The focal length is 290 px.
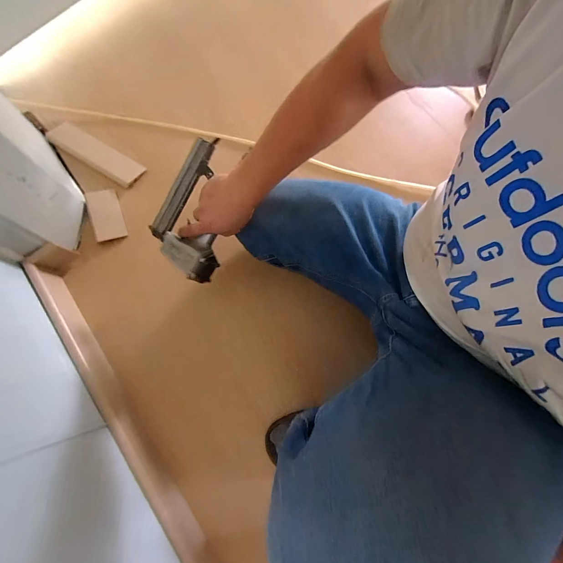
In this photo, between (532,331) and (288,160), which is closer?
(532,331)

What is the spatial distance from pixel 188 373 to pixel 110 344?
17.4 cm

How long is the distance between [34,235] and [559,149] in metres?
0.758

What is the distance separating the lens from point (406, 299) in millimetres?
411

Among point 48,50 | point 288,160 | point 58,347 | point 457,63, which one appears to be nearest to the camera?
point 457,63

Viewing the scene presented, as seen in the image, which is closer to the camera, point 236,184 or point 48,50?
point 236,184

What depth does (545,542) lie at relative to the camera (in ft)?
0.678

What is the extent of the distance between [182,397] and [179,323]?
6.03 inches

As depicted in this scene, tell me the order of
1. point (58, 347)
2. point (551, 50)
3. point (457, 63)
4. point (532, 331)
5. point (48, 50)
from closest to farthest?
point (551, 50)
point (532, 331)
point (457, 63)
point (58, 347)
point (48, 50)

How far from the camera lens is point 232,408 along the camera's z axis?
606mm

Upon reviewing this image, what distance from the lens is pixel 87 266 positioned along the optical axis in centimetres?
64.8

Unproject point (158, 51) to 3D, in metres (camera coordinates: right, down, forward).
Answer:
(-0.427, -0.796, 1.020)

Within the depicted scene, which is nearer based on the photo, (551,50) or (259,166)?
(551,50)

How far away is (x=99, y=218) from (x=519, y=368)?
2.617 feet

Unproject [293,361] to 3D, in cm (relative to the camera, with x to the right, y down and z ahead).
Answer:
(2.6, 17.8, 65.3)

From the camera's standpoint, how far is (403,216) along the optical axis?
1.661 ft

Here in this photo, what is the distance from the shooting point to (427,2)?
0.256 m

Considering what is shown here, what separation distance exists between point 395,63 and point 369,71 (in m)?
0.060

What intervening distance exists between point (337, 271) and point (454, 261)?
23.3 centimetres

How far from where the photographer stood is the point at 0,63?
801mm

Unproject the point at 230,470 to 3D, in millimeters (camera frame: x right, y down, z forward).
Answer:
(-95, 355, 552)

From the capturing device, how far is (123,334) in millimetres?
626

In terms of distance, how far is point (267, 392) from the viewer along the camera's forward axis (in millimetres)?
625
